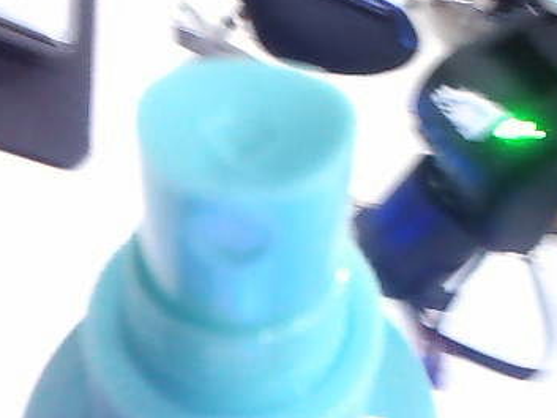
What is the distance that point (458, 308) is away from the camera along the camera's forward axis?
0.399 metres

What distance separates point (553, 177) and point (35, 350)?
207mm

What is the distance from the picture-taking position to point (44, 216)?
0.917 ft

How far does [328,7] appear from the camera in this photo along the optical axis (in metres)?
1.296

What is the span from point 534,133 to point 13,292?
0.678ft

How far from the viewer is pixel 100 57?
0.363 m

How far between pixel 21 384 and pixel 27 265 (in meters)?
0.046

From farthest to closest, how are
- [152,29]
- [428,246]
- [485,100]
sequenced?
[152,29]
[428,246]
[485,100]

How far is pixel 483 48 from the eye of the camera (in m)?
0.315

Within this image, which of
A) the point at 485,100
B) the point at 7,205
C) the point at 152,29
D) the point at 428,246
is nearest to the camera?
the point at 7,205

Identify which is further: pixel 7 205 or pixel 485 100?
pixel 485 100

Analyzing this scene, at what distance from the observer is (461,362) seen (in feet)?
1.209

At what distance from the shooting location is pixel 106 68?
1.185 feet

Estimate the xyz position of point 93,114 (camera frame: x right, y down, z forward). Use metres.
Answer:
(-0.085, -0.044, 0.333)

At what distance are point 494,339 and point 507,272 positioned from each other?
0.074 meters

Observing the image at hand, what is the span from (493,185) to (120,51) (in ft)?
0.680

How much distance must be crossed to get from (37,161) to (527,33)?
21.8 centimetres

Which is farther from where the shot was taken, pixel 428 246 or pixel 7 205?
pixel 428 246

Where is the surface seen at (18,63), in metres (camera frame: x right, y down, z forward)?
(-0.116, -0.065, 0.320)

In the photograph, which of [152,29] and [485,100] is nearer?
[485,100]

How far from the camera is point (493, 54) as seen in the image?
0.311 metres

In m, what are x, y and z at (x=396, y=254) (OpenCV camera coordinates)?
(0.058, 0.023, 0.355)

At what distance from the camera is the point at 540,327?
0.437m
